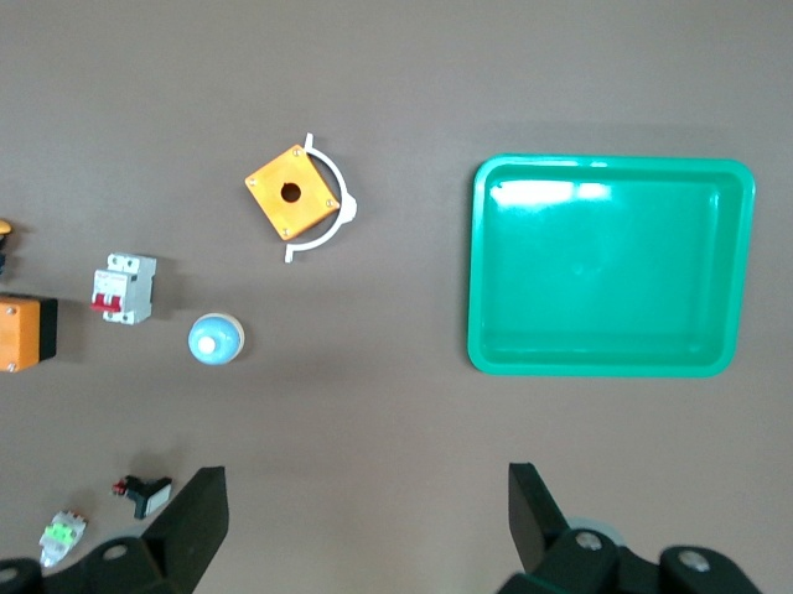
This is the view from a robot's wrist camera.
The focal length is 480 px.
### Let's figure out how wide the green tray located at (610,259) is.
0.33 m

